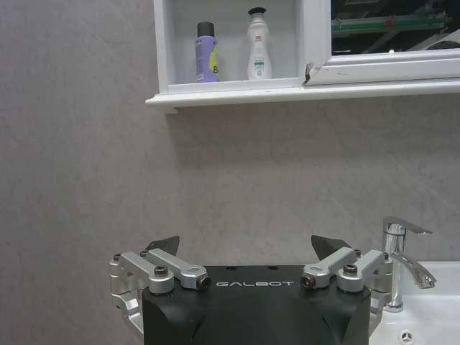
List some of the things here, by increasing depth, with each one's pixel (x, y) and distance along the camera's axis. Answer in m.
1. chrome faucet: [395, 230]; 0.544 m
2. purple bottle: [206, 49]; 0.554 m
3. white pump bottle: [259, 65]; 0.562 m
4. white sink: [432, 316]; 0.563 m

